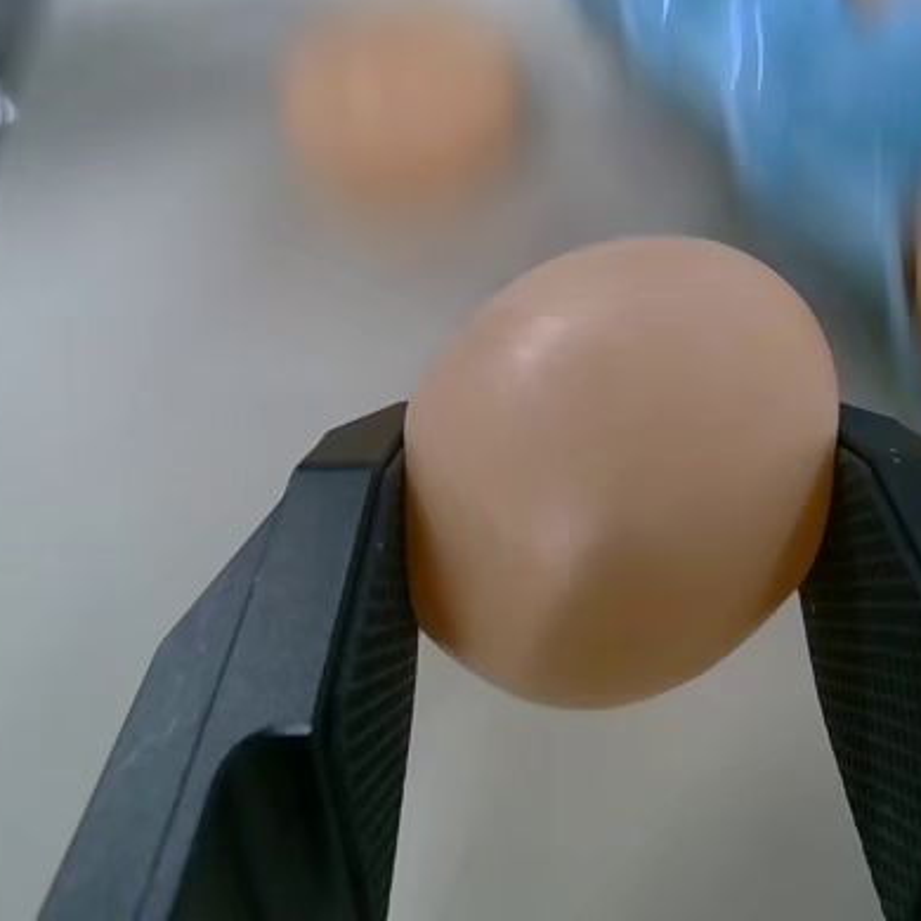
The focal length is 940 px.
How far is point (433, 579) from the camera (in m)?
0.077
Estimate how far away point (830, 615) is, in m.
0.082
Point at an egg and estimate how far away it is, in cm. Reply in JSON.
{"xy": [624, 426], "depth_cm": 7.3}
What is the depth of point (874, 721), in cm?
7.1
